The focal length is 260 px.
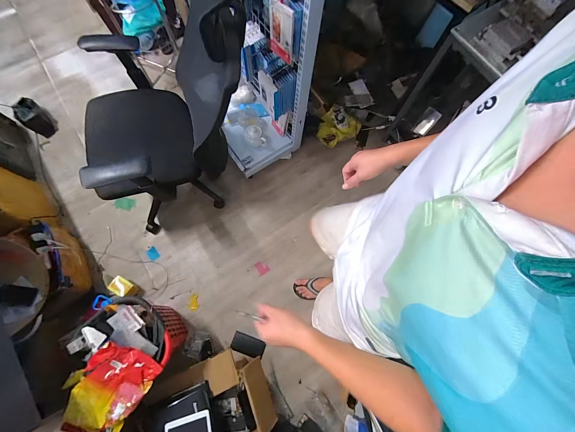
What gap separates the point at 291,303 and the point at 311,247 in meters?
0.315

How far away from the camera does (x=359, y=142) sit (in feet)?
5.391

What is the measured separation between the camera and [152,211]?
146.3cm

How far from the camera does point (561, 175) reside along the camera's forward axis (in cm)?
17.4

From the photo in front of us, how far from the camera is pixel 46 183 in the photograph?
1519mm

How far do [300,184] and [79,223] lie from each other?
1.278 m

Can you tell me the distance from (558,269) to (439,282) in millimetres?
100

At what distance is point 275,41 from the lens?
97.4cm

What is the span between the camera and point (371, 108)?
65.56 inches

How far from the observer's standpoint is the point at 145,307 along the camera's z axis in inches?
41.04

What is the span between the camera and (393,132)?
1.591m

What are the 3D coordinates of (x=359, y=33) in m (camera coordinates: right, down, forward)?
(0.485, -1.228, 1.756)

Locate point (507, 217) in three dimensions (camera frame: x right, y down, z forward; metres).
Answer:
(0.151, 0.001, 0.179)

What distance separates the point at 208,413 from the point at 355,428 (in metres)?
0.703

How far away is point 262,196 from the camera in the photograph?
1566 millimetres

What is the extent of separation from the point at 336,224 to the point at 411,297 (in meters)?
0.483

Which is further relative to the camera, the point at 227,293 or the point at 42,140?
the point at 42,140

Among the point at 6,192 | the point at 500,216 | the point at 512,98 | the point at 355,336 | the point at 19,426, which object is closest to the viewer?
the point at 500,216

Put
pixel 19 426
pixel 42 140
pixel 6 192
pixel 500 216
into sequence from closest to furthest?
pixel 500 216
pixel 19 426
pixel 6 192
pixel 42 140

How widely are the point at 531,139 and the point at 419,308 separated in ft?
0.548

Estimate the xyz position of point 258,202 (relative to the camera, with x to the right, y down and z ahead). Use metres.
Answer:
(-0.172, -0.078, 1.555)

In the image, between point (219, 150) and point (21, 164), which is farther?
point (21, 164)

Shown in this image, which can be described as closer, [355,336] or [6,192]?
[355,336]
